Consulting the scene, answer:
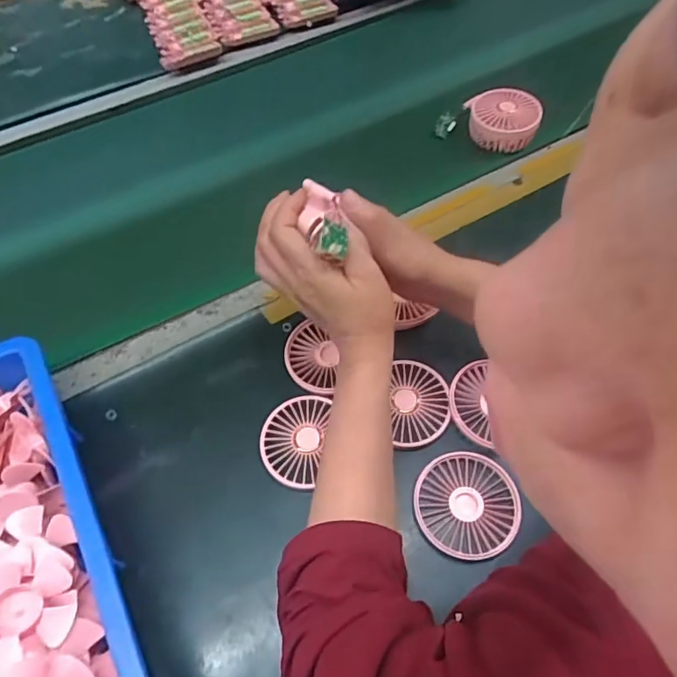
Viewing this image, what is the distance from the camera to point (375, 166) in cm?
68.9

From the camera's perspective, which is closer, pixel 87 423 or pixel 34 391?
pixel 34 391

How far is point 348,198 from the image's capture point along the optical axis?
0.411 m

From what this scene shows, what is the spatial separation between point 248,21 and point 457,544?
0.840 metres

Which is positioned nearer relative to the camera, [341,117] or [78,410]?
[78,410]

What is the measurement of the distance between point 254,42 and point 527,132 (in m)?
0.449

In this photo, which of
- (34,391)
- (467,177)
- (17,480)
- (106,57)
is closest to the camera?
(17,480)

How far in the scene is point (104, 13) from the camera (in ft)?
3.114

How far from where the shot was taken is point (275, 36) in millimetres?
819

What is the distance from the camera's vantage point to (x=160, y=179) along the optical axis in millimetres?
735

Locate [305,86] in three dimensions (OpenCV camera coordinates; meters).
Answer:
(-0.050, -0.386, 0.804)

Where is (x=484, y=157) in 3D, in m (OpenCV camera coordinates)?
(0.189, -0.236, 0.682)

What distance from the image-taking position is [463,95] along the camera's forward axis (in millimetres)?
750

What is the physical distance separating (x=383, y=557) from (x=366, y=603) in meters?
0.049

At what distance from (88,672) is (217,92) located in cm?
75.0

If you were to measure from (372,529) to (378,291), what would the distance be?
17.2cm

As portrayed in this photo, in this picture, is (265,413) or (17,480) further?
(265,413)

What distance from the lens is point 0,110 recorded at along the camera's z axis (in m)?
0.787

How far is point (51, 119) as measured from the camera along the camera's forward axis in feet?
2.515

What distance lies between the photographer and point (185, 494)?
0.479m

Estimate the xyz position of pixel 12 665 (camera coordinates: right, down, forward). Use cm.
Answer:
(-20.7, 20.8, 33.4)

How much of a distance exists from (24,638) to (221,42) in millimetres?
823

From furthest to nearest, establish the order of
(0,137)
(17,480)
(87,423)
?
(0,137) → (87,423) → (17,480)
